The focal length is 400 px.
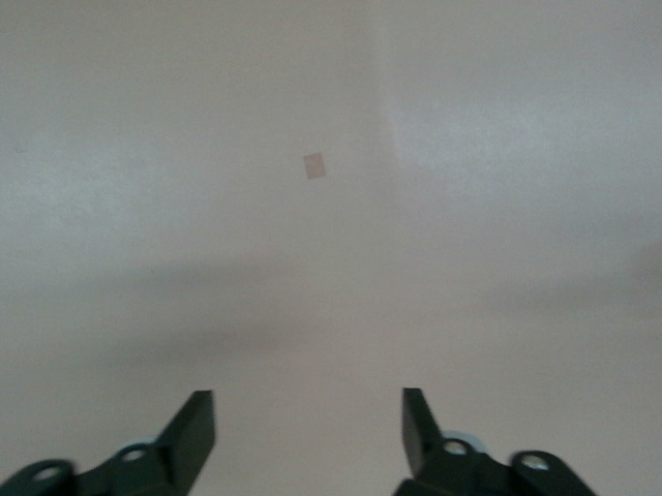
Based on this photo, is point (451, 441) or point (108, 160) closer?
point (451, 441)

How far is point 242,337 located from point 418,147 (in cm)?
33.4

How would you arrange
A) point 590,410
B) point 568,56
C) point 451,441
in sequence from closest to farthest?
point 451,441 < point 568,56 < point 590,410

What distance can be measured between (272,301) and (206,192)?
0.162m

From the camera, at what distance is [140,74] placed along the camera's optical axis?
488mm

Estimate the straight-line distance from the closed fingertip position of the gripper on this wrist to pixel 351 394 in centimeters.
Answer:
39.8

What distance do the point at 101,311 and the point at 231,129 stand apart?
0.293 m

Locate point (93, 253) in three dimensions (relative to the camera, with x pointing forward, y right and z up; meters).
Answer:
(0.515, -0.312, -0.002)

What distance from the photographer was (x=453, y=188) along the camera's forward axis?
0.505 metres

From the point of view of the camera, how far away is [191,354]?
533 millimetres

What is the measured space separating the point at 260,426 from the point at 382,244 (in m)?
0.298

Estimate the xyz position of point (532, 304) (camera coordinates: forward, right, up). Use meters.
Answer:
(0.524, 0.260, -0.068)

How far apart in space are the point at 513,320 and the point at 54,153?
62.7 centimetres

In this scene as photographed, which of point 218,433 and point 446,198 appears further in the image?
point 218,433

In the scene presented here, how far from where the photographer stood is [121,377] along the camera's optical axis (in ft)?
1.761

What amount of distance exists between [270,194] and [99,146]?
0.222 metres

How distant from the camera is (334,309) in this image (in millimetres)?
525

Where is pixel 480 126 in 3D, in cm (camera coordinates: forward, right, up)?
(49.6, 18.2, 15.7)

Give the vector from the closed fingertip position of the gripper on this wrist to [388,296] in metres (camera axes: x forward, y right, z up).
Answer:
(0.358, 0.081, 0.006)

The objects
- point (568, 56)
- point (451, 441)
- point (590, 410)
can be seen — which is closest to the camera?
point (451, 441)

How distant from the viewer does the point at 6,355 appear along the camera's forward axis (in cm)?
53.3

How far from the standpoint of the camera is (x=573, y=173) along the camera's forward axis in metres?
0.503

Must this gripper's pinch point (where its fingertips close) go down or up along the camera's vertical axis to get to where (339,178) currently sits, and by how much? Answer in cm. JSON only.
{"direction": "up", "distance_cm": 15.5}

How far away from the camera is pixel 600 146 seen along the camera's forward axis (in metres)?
0.499

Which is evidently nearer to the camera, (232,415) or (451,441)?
(451,441)

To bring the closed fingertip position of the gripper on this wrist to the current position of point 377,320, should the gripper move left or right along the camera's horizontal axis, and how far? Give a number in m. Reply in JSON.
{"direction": "right", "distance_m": 0.066}

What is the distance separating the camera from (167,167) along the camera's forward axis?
502 millimetres
